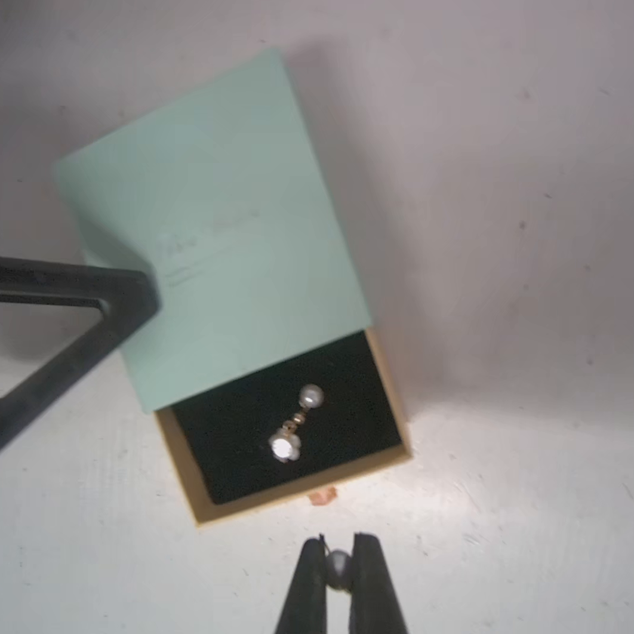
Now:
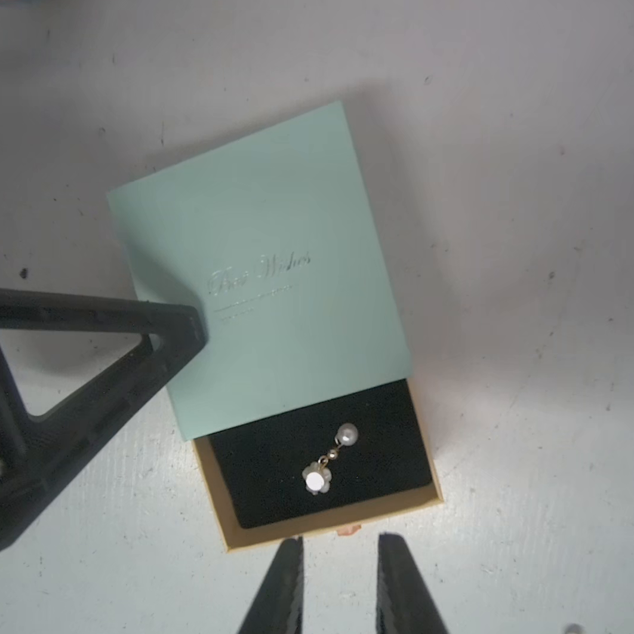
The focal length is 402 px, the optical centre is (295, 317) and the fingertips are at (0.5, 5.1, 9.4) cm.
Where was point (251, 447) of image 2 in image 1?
[216, 417]
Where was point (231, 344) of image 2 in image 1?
[184, 309]
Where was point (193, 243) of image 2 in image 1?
[147, 207]
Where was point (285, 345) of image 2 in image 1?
[244, 306]
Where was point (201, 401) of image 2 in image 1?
[159, 371]
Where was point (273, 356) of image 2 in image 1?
[227, 317]
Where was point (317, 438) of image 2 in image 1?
[281, 402]
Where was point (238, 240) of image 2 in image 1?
[192, 201]
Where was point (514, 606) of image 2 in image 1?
[502, 577]
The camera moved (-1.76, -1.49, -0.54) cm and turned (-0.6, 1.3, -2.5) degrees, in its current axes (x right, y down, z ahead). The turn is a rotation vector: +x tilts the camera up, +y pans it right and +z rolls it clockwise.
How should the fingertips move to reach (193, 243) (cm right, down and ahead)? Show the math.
In image 1: (147, 207)
Lens distortion: small
With the camera's turn undone = (147, 207) rotated by (0.6, -1.3, 2.5) degrees = (141, 195)
Shift in x = 141 - 193 = -52 px
Pixels from centre = 141 - 295 = -154 px
Depth = (focal length * move right - pixels from centre * move ahead) / shift = (402 * (-1.76) - (-154) * (-0.54)) / (-52) = (-707.52 - 83.16) / (-52) = -790.68 / (-52) = 15.2 cm
Right of the camera ≈ -3.9 cm
Down from the camera ≈ -2.6 cm
Offset = (right, down, depth) - fingertips = (-3.9, -2.6, 15.2) - (0.5, 5.1, 9.4) = (-4.4, -7.7, 5.8) cm
Between the fingers? no
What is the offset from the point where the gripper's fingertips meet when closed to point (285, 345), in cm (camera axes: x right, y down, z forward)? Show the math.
In image 1: (244, 306)
Lens distortion: small
With the camera's turn undone = (244, 306) rotated by (0.6, -1.3, 2.5) degrees = (235, 299)
Shift in x = 235 - 285 = -50 px
Pixels from centre = 235 - 295 = -60 px
Depth = (focal length * move right - pixels from centre * move ahead) / shift = (402 * (-1.76) - (-60) * (-0.54)) / (-50) = (-707.52 - 32.4) / (-50) = -739.92 / (-50) = 14.8 cm
Right of the camera = (x - centre x) * depth / focal length = (285 - 295) * 14.8 / 402 = -0.4 cm
Down from the camera = (y - centre y) * depth / focal length = (345 - 317) * 14.8 / 402 = 1.0 cm
Offset = (right, down, depth) - fingertips = (-0.4, 1.0, 14.8) - (0.5, 5.1, 9.4) = (-0.9, -4.1, 5.4) cm
Between the fingers? no
